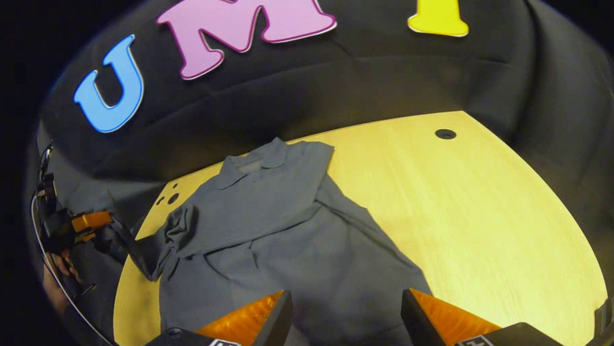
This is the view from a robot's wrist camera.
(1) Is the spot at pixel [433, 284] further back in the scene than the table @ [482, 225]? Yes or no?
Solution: No.
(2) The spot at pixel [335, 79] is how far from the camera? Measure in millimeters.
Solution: Approximately 482 mm.
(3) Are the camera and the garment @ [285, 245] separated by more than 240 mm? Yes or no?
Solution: Yes.
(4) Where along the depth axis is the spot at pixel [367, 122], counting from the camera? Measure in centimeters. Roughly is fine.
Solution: Approximately 60 cm.
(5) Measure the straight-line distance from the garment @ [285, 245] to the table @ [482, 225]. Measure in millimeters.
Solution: Approximately 310 mm.
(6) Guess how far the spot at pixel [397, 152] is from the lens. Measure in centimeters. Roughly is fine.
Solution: Approximately 45 cm.
